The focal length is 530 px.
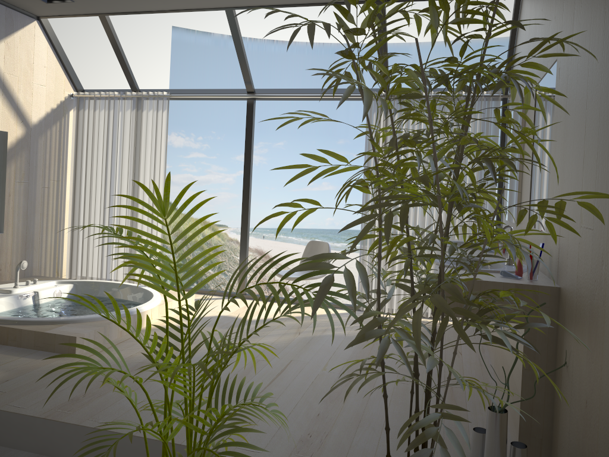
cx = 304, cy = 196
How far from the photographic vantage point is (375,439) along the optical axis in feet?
8.00

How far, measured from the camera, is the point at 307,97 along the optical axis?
513cm

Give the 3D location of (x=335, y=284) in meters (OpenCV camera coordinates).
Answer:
(0.08, 0.23, 1.40)

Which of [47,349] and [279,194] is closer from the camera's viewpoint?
[47,349]

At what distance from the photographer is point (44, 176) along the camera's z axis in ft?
18.1

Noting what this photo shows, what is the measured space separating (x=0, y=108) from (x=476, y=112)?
499 cm

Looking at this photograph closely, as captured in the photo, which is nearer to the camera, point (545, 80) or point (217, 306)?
point (545, 80)

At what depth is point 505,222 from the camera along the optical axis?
14.8ft

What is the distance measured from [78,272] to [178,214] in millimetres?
5061

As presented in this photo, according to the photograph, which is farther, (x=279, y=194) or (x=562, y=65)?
(x=279, y=194)

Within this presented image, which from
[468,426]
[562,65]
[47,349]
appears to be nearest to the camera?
[562,65]

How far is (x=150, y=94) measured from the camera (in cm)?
558

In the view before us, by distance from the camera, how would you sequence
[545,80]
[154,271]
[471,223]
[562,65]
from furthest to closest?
[471,223] > [545,80] > [562,65] > [154,271]

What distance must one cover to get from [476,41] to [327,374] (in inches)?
521

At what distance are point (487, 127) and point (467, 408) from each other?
2.67 metres

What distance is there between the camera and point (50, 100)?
218 inches

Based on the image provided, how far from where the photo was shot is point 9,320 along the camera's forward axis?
359 centimetres

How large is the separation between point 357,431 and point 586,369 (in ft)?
3.74

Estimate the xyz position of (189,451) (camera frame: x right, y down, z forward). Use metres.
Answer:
(-0.32, 0.71, 1.46)

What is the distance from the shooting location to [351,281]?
111 cm

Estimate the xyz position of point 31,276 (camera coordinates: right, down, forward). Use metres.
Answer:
(-2.77, 0.81, 5.35)

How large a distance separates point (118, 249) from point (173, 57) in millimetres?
10180

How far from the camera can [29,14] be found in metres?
5.20
